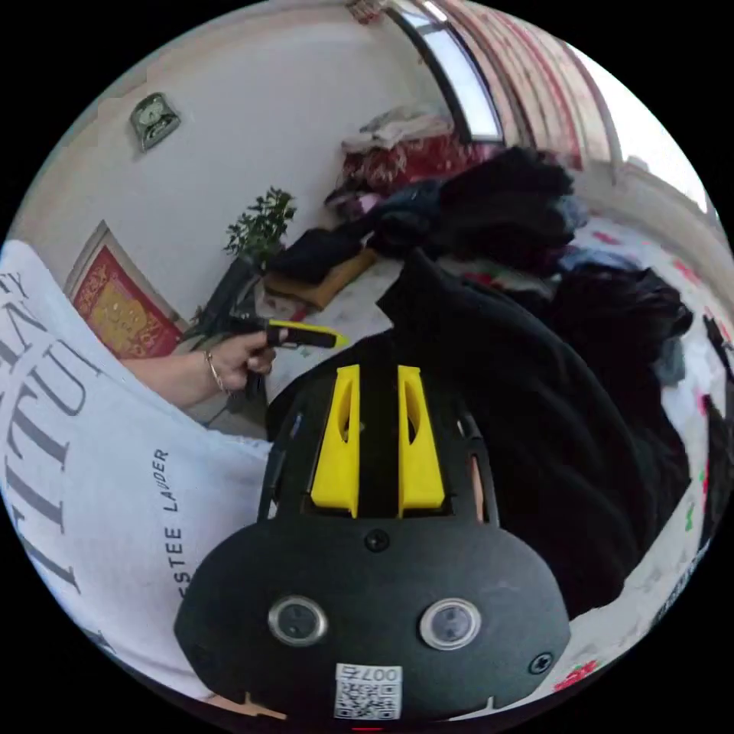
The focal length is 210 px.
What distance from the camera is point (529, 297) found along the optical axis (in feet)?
1.28

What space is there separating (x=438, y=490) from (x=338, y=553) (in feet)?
0.12

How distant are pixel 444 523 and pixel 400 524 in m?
0.01

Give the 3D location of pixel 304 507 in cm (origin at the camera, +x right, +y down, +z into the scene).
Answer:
(-2.0, 4.1, 5.7)

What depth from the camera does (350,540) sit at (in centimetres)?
4.4

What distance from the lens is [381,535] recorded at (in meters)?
0.05

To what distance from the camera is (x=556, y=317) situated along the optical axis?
33.0 cm

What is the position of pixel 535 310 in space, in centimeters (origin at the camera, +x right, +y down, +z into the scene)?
(36.1, -13.9, 36.9)

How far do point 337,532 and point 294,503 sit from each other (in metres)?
0.02

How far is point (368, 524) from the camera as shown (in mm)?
48

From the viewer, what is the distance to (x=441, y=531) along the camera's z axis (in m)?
0.04

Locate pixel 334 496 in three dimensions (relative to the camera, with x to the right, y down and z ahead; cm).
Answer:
(-1.1, 3.8, 5.9)

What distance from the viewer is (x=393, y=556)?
0.04 meters

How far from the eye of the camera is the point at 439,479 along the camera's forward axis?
0.06 m

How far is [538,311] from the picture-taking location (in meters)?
0.36
